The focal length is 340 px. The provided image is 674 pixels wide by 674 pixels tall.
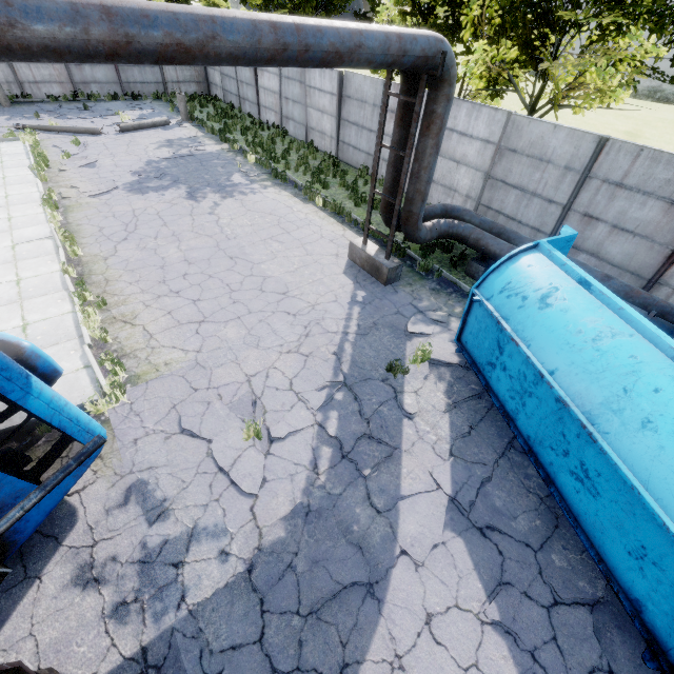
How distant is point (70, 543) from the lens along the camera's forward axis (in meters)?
4.55

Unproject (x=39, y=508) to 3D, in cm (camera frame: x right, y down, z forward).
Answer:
(-380, 218, 430)

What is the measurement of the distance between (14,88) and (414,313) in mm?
29497

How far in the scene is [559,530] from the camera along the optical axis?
5.17 m

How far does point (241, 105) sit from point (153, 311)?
73.7 ft

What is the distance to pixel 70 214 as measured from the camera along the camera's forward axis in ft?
36.8

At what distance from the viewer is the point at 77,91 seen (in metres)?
22.8

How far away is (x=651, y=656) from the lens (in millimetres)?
3703

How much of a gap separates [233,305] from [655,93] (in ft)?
242

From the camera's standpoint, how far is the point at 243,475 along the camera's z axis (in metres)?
5.34

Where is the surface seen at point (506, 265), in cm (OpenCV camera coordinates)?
(299, -126, 597)

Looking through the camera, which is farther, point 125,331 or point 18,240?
point 18,240

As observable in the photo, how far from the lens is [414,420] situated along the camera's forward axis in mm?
6402

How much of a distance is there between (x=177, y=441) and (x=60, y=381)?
110 inches

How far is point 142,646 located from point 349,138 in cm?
1859

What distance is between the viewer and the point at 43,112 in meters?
20.0

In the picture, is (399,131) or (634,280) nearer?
(399,131)

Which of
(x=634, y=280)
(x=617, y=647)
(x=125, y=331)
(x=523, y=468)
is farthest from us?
(x=634, y=280)

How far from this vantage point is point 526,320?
527 centimetres

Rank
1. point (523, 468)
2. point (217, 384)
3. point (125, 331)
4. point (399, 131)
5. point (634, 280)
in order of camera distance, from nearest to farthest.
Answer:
1. point (523, 468)
2. point (217, 384)
3. point (125, 331)
4. point (399, 131)
5. point (634, 280)

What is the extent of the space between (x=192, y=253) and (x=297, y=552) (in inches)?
337

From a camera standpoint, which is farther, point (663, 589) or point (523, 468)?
point (523, 468)

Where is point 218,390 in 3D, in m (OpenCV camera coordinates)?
(-2.31, 1.04, 6.56)
